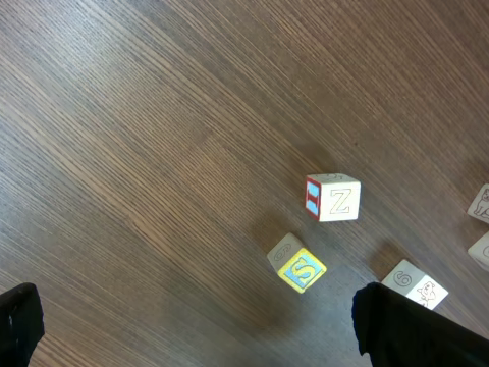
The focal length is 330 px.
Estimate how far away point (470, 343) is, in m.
0.061
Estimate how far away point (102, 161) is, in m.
0.252
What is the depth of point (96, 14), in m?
0.229
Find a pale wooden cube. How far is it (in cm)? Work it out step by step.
Pixel: (332, 197)
Endpoints: (306, 197), (360, 197)
Size in pixels = 360 - 306 = 54 px
Real size ≈ 3.9 cm
Distance from the camera = focal length * real size / size in pixels = 330 * 3.9 / 54 = 23.8 cm
